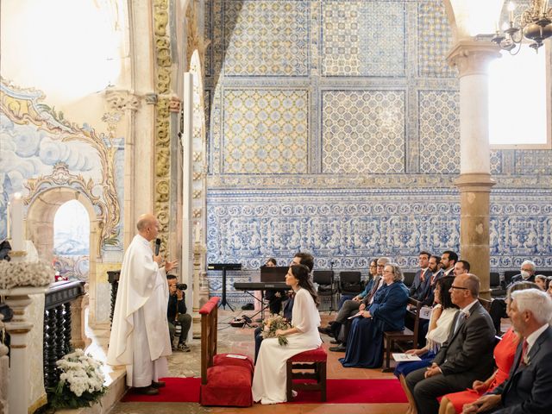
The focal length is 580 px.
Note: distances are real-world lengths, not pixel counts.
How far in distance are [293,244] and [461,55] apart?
6.67 m

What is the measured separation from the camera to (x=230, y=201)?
14.4 m

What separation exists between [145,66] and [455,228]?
9058 mm

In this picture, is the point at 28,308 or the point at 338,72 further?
the point at 338,72

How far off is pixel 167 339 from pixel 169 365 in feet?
5.11

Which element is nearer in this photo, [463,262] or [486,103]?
[463,262]

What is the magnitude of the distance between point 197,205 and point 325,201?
3155mm

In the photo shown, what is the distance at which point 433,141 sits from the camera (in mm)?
14617

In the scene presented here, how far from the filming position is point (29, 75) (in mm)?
8203

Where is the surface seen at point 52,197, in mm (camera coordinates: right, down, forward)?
(-3292, -146, 8516)

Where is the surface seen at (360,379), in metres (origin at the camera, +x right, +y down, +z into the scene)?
(1.05, 2.14, 7.21)

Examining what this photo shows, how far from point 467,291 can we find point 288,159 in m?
9.92

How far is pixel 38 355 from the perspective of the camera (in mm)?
4383

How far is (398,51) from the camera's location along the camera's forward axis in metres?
14.7

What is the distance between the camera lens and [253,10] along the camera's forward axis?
1473 cm

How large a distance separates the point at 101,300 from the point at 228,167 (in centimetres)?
662

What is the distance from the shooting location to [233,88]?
14648 millimetres

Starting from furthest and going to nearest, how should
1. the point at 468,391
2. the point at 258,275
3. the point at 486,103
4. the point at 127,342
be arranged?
the point at 258,275, the point at 486,103, the point at 127,342, the point at 468,391

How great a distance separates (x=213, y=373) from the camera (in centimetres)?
605

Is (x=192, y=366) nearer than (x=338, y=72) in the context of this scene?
Yes

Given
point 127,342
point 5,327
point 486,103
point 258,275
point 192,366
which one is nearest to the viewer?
point 5,327

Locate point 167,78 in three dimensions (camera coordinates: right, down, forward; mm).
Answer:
(-1643, -1957, 8789)

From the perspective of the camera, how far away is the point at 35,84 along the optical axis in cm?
820
